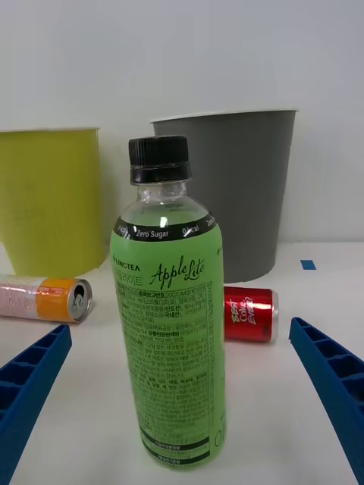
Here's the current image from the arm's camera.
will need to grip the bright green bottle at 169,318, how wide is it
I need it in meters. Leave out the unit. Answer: 0.058
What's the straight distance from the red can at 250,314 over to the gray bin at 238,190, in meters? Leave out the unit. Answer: 0.164
